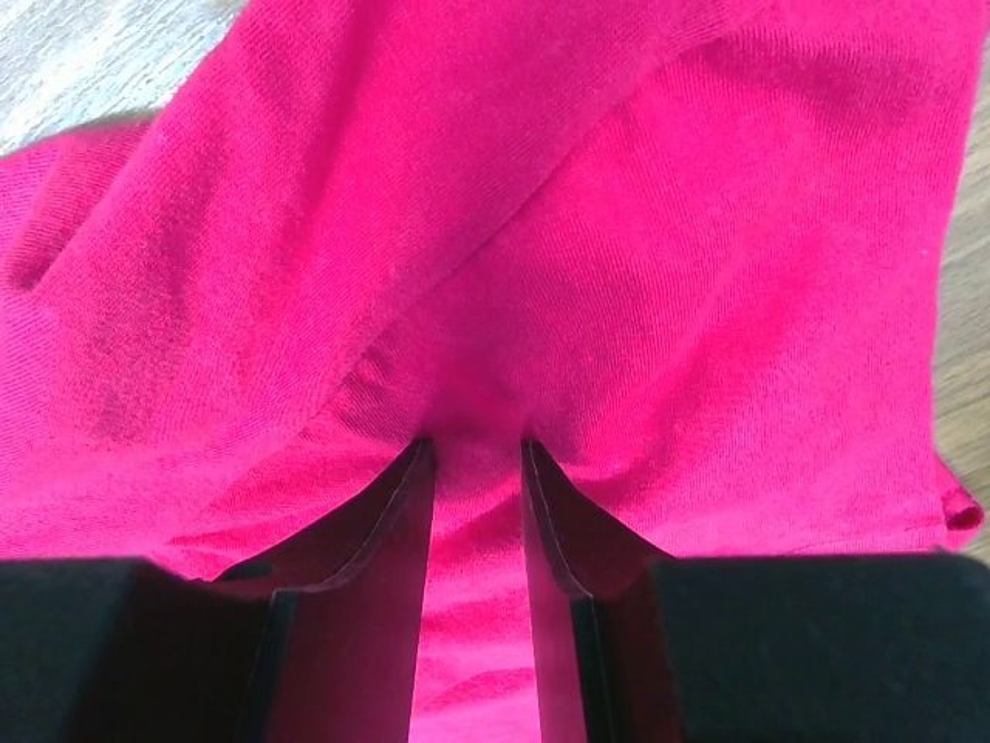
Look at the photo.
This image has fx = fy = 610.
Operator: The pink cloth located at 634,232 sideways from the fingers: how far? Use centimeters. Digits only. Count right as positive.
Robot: 3.3
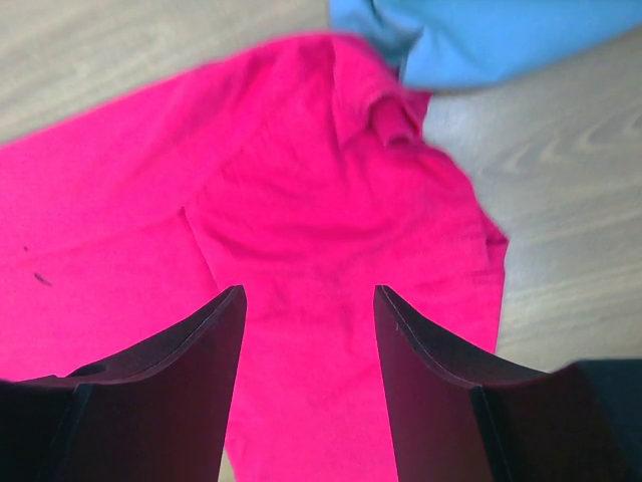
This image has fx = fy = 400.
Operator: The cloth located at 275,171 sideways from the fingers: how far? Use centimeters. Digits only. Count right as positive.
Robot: -2.7
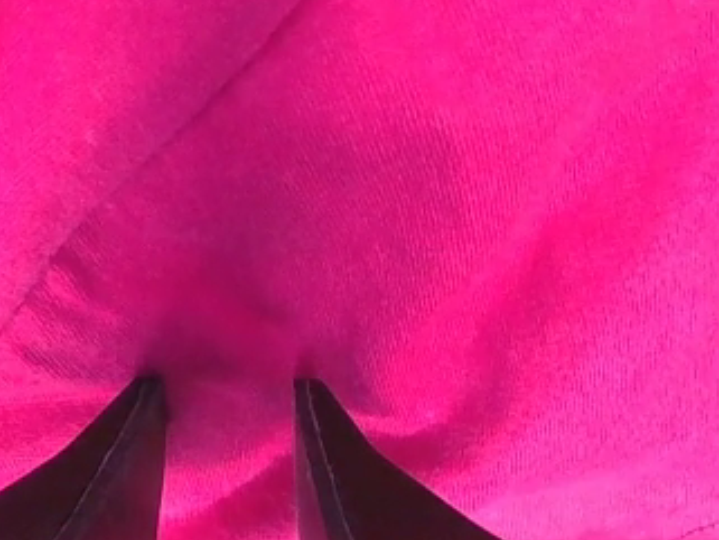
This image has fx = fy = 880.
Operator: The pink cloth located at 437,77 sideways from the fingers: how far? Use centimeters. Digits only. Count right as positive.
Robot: 3.0
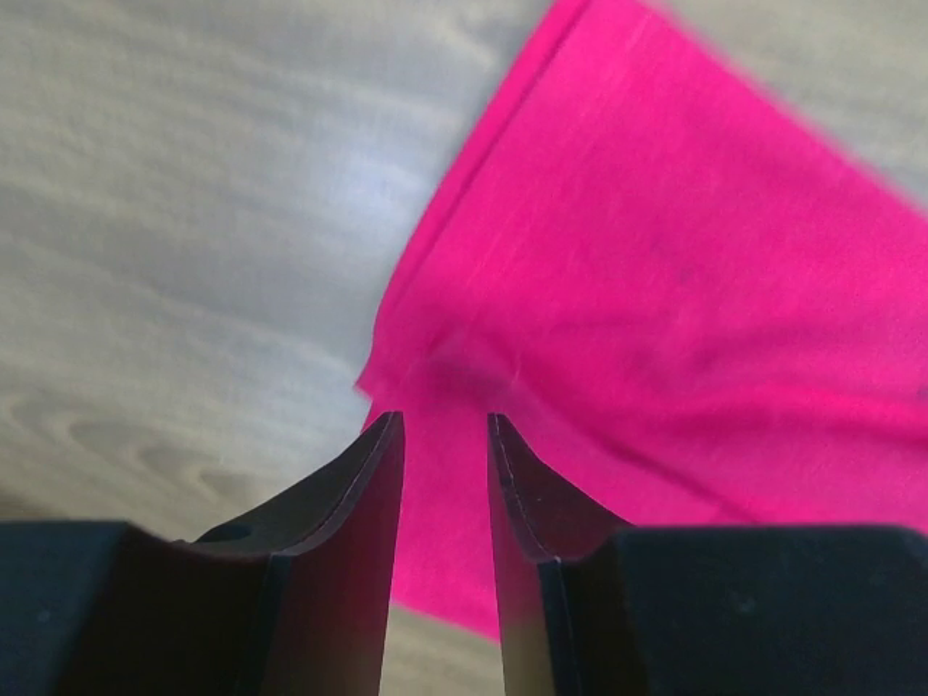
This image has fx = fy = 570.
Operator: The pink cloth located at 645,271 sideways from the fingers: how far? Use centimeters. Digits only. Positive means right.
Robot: 6.1
